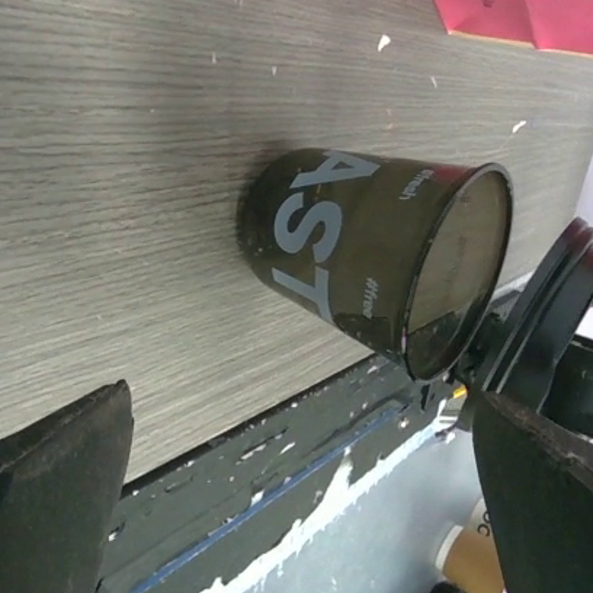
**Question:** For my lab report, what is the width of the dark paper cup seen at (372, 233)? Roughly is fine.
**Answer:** 7 cm.

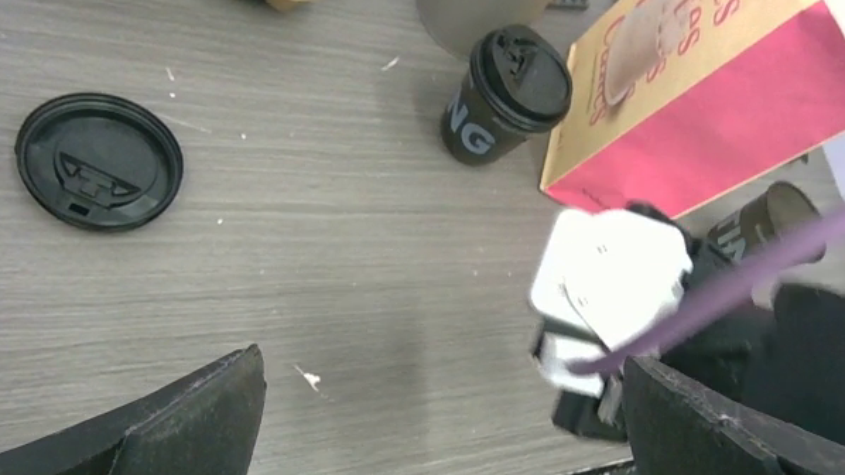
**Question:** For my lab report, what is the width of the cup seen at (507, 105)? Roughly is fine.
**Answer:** 8 cm.

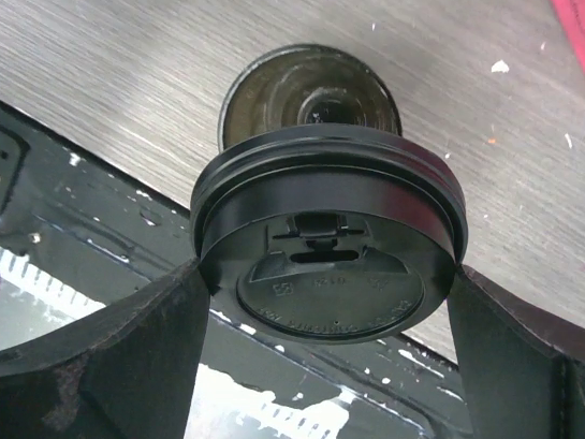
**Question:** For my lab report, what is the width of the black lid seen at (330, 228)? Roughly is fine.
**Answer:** 8 cm.

